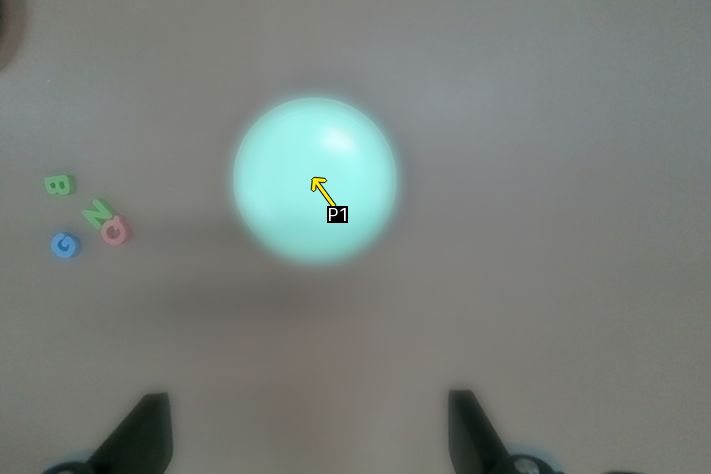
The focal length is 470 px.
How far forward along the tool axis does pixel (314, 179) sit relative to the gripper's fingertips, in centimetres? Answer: 43.5 cm.
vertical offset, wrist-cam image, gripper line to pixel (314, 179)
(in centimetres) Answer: Up 7.2 cm.
